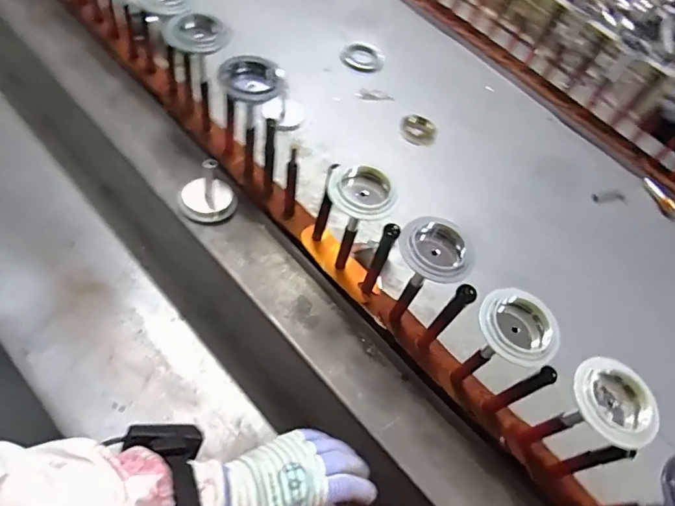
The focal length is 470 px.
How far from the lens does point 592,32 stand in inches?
33.78

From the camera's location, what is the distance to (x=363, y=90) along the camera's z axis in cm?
89.4

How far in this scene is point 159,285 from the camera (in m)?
0.796

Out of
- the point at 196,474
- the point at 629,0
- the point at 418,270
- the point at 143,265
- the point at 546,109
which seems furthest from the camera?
the point at 629,0

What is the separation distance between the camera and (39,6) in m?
0.839

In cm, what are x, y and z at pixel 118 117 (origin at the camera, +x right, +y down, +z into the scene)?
(-34.5, -21.3, 73.4)

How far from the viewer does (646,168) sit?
2.890ft

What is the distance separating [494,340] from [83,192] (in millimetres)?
809

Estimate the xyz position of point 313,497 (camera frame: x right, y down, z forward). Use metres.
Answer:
(-0.022, 0.224, 0.427)

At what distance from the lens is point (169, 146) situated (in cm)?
73.3

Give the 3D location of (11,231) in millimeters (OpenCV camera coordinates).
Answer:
(-552, -36, 790)

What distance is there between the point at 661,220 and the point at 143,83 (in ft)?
3.128

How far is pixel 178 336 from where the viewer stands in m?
0.753

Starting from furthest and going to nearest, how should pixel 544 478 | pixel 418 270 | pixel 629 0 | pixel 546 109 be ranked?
pixel 629 0 → pixel 546 109 → pixel 544 478 → pixel 418 270

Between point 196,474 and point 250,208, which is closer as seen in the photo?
point 196,474

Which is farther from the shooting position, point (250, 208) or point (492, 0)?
point (492, 0)

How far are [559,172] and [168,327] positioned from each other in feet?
2.416

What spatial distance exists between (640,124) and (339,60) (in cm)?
57.5

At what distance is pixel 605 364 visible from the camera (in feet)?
1.473

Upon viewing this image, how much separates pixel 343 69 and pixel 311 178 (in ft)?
0.936

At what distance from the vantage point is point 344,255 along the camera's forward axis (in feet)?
2.068

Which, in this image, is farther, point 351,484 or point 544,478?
point 544,478

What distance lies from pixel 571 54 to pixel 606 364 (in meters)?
0.694
